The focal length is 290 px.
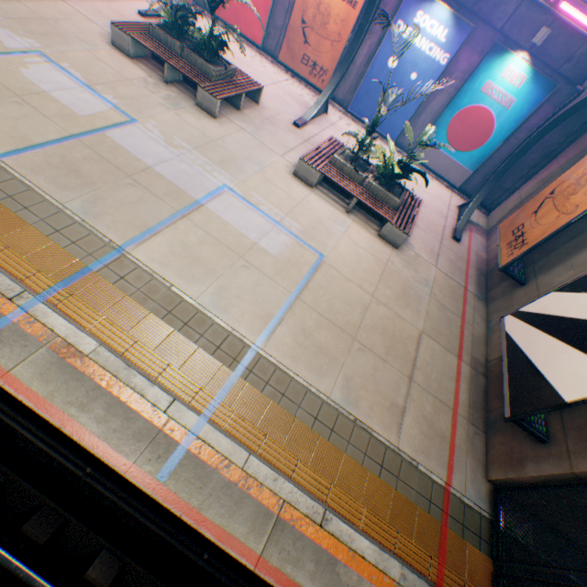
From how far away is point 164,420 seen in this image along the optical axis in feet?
13.7

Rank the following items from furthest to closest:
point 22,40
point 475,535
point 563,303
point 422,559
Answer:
point 22,40
point 563,303
point 475,535
point 422,559

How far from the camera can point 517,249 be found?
26.3 ft

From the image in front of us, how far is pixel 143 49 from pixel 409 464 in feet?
43.4

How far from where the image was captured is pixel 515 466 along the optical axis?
17.4 feet

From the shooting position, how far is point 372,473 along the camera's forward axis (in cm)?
489

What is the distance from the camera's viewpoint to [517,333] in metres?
6.06

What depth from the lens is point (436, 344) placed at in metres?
7.27

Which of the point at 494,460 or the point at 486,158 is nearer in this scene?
the point at 494,460

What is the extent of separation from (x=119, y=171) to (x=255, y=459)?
249 inches

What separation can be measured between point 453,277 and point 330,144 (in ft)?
19.6

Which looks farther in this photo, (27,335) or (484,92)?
(484,92)

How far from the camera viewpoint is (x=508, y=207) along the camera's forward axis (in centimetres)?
1218

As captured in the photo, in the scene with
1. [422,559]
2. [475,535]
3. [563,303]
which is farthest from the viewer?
[563,303]

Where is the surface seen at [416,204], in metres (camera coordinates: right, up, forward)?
(4.15, 3.01, 9.88)

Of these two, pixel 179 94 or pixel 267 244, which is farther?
pixel 179 94

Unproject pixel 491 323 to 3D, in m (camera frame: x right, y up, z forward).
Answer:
(5.69, -0.86, 8.45)

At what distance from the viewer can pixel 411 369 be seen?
6.49 meters

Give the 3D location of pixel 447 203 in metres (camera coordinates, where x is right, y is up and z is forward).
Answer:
(6.60, 3.88, 12.60)

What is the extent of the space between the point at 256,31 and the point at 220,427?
16296 millimetres

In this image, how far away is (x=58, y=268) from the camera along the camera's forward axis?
474cm

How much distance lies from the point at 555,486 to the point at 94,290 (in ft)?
26.5

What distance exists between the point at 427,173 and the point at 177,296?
1295cm
